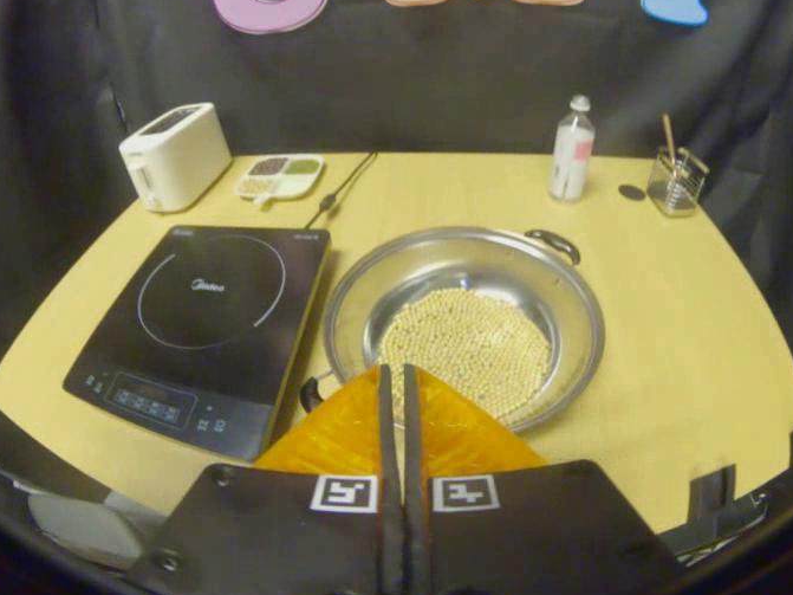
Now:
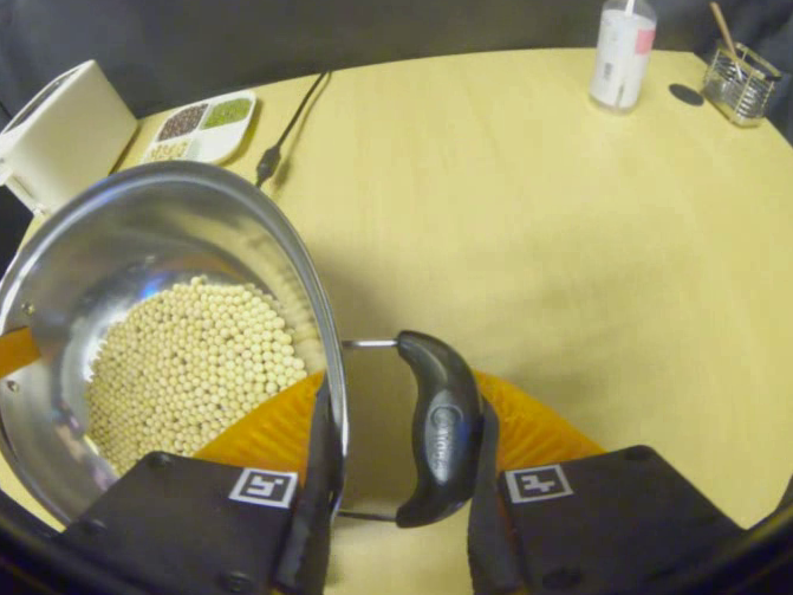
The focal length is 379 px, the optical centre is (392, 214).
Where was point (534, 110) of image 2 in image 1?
[504, 193]
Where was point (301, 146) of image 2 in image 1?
[350, 197]
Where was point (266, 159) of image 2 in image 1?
[325, 200]
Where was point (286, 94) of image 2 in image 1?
[344, 162]
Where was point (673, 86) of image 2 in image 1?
[622, 186]
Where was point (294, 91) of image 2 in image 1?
[350, 161]
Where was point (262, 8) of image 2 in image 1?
[339, 99]
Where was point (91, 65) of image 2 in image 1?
[210, 107]
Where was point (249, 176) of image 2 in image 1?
[310, 208]
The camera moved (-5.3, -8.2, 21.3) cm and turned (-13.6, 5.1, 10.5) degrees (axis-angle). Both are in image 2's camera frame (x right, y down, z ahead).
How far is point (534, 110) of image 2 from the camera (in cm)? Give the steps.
Match in image 1: (504, 193)
Lens distortion: too large to triangulate
Estimated depth ≈ 40.9 cm
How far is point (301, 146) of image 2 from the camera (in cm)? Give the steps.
Match in image 1: (350, 197)
Lens distortion: too large to triangulate
Estimated depth ≈ 42.5 cm
